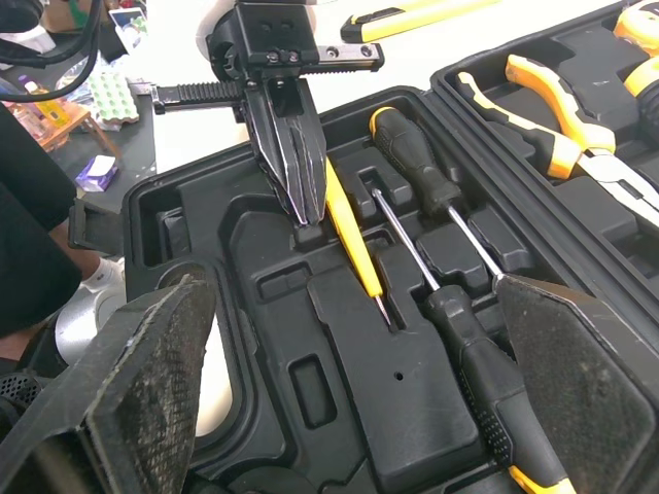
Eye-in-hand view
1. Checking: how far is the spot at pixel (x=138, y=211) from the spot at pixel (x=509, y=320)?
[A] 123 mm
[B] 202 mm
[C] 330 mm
B
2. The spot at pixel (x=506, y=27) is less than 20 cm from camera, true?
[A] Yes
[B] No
B
